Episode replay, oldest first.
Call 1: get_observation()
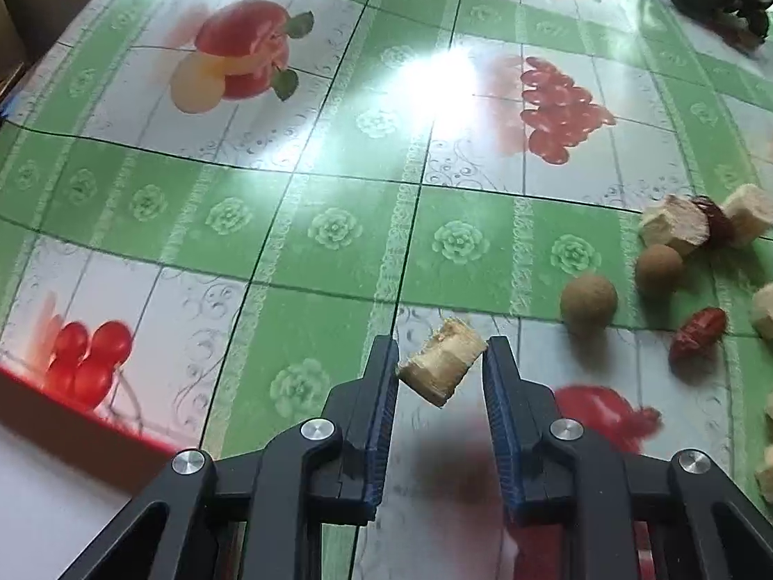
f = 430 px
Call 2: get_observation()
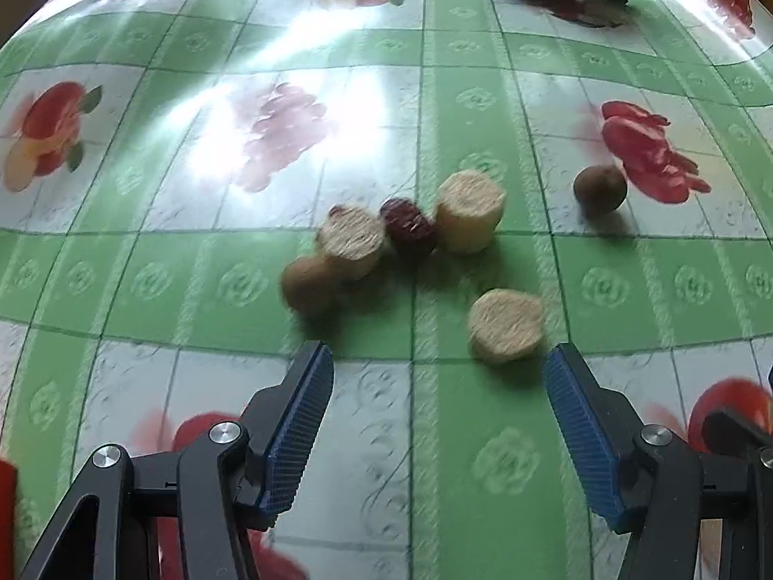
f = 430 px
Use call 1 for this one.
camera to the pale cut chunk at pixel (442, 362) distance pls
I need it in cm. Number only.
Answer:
11.1
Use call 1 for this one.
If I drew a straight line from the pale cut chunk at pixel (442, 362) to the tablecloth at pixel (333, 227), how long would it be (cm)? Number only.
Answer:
8.9
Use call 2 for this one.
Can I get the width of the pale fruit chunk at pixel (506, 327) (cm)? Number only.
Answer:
2.8
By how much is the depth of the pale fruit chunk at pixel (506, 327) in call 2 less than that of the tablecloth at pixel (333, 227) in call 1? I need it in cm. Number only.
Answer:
2.8
